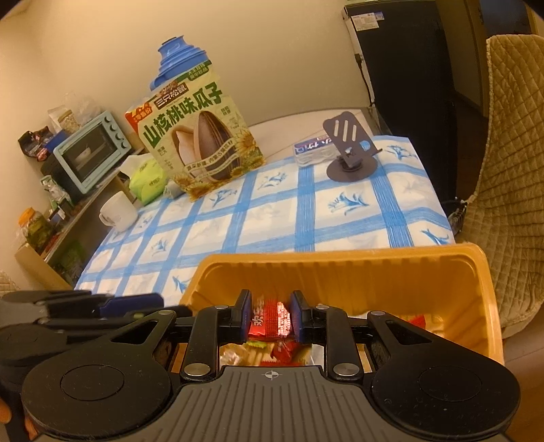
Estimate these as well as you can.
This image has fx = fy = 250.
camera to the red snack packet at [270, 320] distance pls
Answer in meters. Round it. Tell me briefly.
About 0.13 meters from the camera.
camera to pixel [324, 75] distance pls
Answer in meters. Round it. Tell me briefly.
About 0.91 meters from the camera.
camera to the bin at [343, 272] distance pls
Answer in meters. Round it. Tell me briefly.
About 0.21 meters from the camera.
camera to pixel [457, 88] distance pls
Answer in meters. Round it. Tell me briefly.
About 1.85 meters from the camera.
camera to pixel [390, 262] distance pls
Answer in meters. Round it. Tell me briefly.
About 0.19 meters from the camera.
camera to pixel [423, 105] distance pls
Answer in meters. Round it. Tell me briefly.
About 0.63 meters from the camera.
